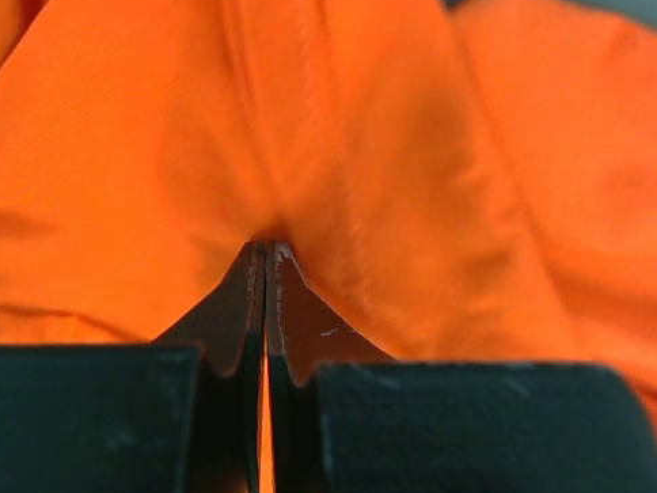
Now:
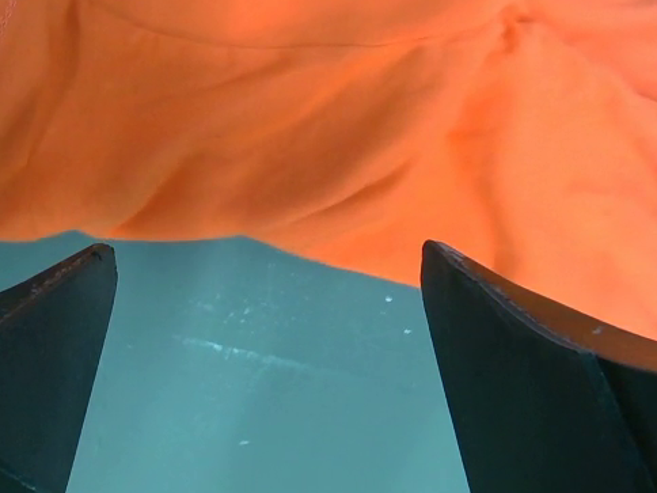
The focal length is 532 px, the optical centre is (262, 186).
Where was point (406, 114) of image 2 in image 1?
hidden
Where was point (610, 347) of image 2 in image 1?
on the gripper
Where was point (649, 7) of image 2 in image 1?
out of view
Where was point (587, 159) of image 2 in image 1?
out of view
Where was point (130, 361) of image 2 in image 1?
out of view
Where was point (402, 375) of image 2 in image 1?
out of view
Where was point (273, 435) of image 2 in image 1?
out of view
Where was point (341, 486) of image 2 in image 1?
out of view
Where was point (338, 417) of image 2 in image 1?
out of view
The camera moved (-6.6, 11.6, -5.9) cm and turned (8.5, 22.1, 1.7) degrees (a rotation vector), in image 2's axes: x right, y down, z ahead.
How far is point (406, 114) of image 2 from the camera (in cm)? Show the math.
In image 1: hidden, so can't triangulate
Depth: about 22.8 cm
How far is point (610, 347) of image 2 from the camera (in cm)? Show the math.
In image 1: it moves with the camera, so can't triangulate
Depth: about 7.5 cm
